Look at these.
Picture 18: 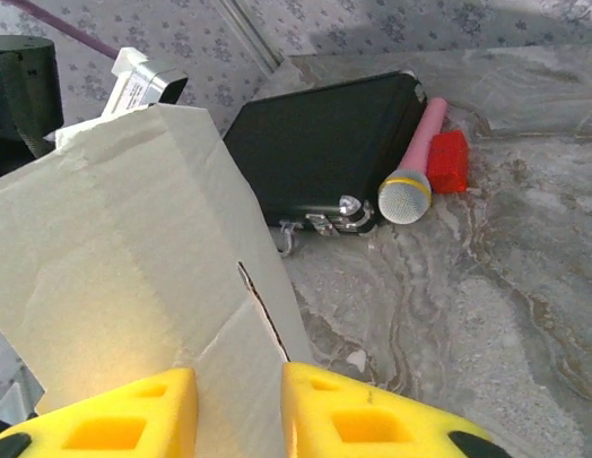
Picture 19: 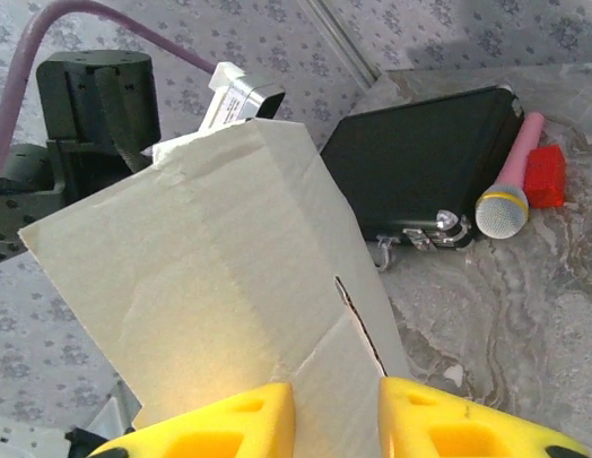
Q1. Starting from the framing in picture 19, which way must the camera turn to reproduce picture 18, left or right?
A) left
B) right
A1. B) right

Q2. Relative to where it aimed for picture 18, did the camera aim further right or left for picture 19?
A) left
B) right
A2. A) left

